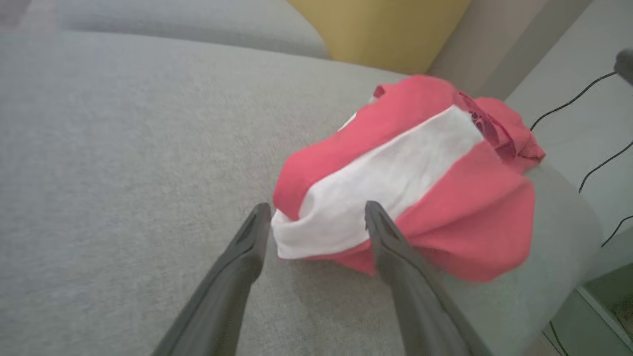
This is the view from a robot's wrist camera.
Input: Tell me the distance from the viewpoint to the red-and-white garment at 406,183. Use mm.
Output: 129
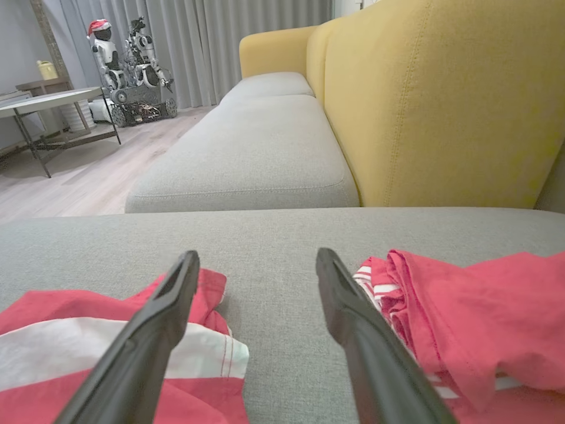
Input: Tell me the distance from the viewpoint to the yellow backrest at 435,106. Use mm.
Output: 499
